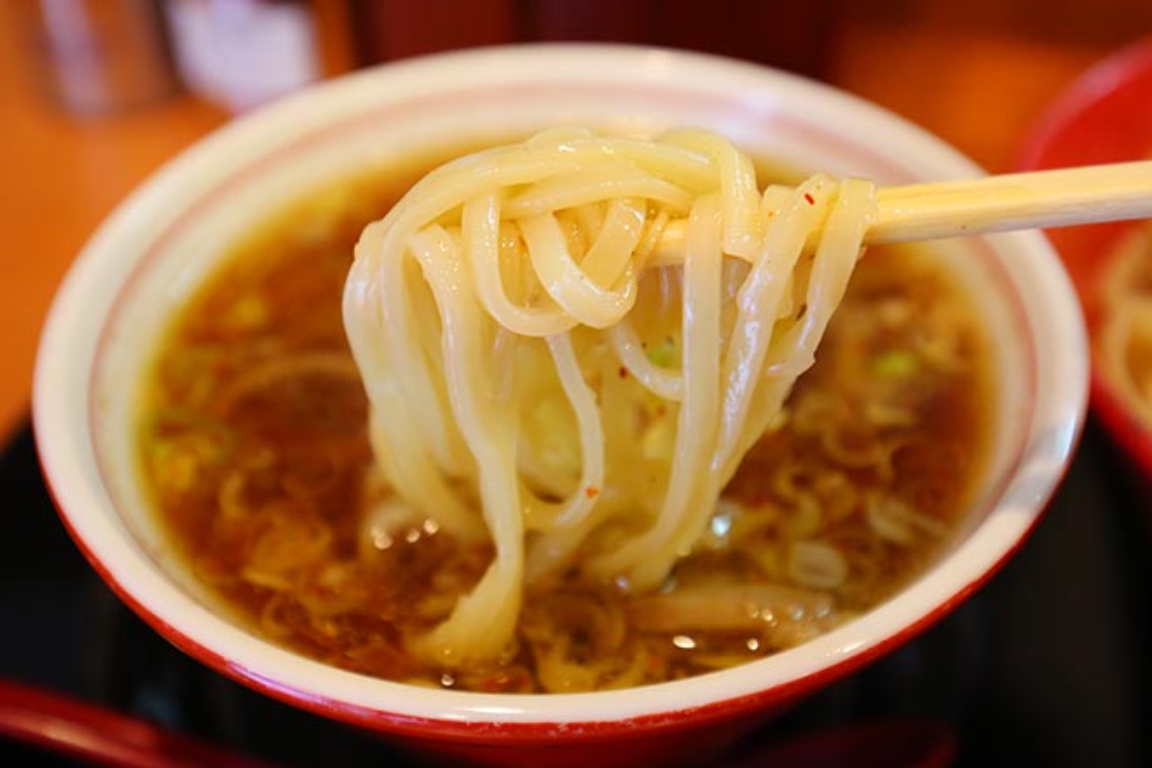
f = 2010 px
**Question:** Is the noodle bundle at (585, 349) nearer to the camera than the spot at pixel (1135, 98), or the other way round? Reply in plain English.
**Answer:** Comparing the spot at pixel (1135, 98) with the noodle bundle at (585, 349), the nearer to the camera is the noodle bundle at (585, 349).

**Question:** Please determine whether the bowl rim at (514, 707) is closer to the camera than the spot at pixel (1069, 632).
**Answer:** Yes

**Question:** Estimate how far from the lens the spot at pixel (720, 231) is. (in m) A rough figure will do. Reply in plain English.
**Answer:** The distance from the camera to the spot at pixel (720, 231) comes out to 0.33m.

